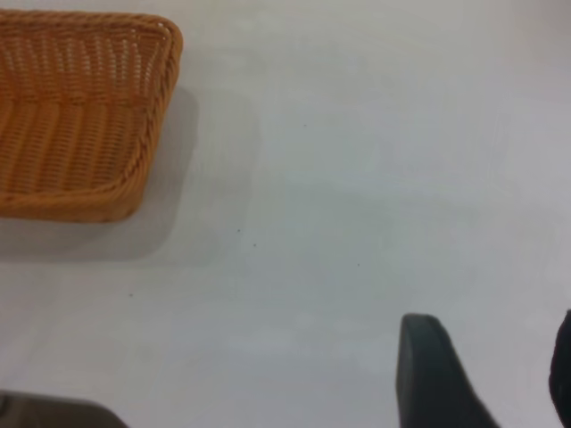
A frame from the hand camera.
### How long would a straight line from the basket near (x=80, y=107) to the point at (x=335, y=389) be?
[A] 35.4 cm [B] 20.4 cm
A

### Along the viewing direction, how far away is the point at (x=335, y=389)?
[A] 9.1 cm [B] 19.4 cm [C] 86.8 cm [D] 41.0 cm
D

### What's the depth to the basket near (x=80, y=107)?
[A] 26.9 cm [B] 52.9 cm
B

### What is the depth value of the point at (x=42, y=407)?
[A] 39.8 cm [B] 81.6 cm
A

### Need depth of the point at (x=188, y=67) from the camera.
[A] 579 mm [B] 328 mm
A

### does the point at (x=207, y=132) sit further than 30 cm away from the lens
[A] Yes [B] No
A

